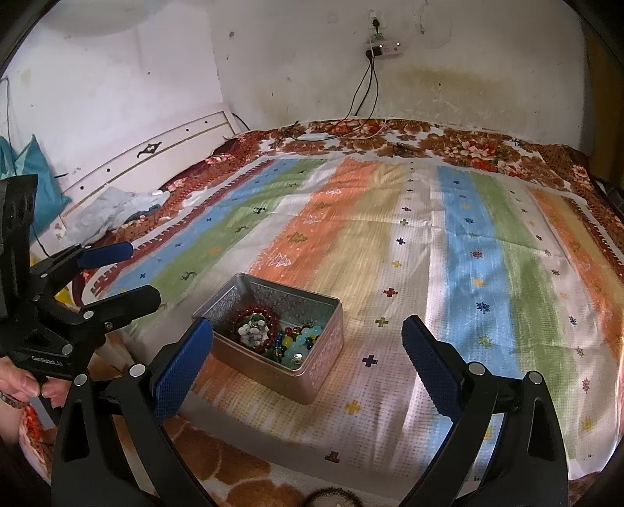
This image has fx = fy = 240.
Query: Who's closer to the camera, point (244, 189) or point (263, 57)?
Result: Point (244, 189), by the look of it.
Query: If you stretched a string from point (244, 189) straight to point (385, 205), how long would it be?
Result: Straight line: 43.0cm.
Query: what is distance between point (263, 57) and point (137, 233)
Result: Roughly 111.3cm in a straight line.
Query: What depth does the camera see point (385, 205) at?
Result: Maybe 50.0cm.
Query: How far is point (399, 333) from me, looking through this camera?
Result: The depth is 25.3cm.
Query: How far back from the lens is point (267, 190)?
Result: The camera is 66.3cm from point (267, 190).
